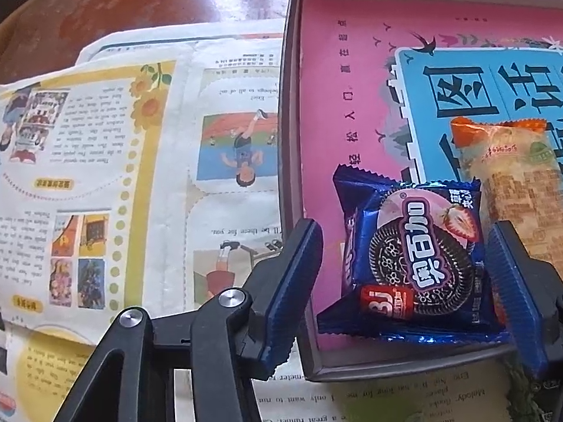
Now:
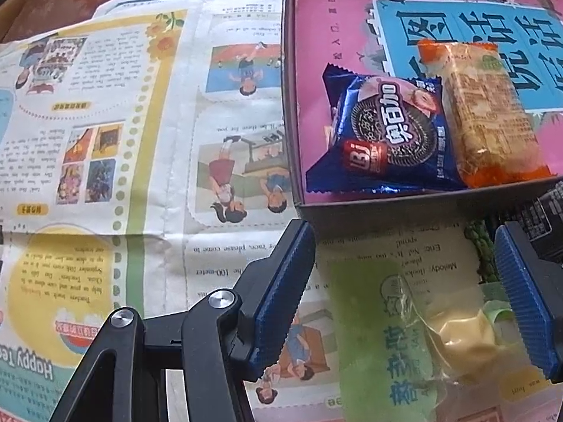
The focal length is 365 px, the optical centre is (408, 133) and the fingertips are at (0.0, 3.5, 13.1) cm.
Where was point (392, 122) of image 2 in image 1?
[420, 256]
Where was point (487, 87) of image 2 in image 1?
[535, 191]
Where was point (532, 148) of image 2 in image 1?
out of view
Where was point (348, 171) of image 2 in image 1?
[366, 317]
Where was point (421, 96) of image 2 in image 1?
[456, 217]
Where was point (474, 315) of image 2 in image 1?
out of view
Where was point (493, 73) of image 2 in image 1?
[542, 169]
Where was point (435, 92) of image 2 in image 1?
[473, 206]
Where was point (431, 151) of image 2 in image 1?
[467, 295]
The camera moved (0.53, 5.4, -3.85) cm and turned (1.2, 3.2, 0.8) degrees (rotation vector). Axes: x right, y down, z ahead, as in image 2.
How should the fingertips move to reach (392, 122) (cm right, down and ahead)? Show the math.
Same point in image 1: (420, 256)
Lens distortion: small
With the camera's turn undone = (420, 256) rotated by (-1.2, -3.2, -0.8) degrees = (401, 264)
Disparity in y = 264 - 122 = 142 px
Pixels from centre = 264 - 133 = 131 px
Depth = (focal length * move down - pixels from centre * move ahead) / disparity = (365 * 5.4 - 131 * (-3.85)) / 142 = (1971 - (-504.35)) / 142 = 2475.35 / 142 = 17.4 cm
Right of the camera = (x - centre x) * depth / focal length = (392 - 408) * 17.4 / 365 = -0.8 cm
Down from the camera = (y - centre y) * depth / focal length = (122 - 133) * 17.4 / 365 = -0.5 cm
Offset = (right, down, depth) - fingertips = (-0.8, -0.5, 17.4) - (0.0, 3.5, 13.1) = (-0.8, -4.0, 4.3) cm
Between the fingers? no
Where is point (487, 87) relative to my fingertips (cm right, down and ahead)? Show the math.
Same point in image 1: (535, 191)
Lens distortion: small
With the camera's turn undone = (535, 191) rotated by (-1.2, -3.2, -0.8) degrees = (514, 196)
Disparity in y = 196 - 87 = 109 px
Pixels from centre = 196 - 133 = 63 px
Depth = (focal length * move down - pixels from centre * move ahead) / disparity = (365 * 5.4 - 63 * (-3.85)) / 109 = (1971 - (-242.55)) / 109 = 2213.55 / 109 = 20.3 cm
Right of the camera = (x - centre x) * depth / focal length = (487 - 408) * 20.3 / 365 = 4.4 cm
Down from the camera = (y - centre y) * depth / focal length = (87 - 133) * 20.3 / 365 = -2.6 cm
Offset = (right, down, depth) - fingertips = (4.4, -2.6, 20.3) - (0.0, 3.5, 13.1) = (4.4, -6.1, 7.2) cm
Between the fingers? no
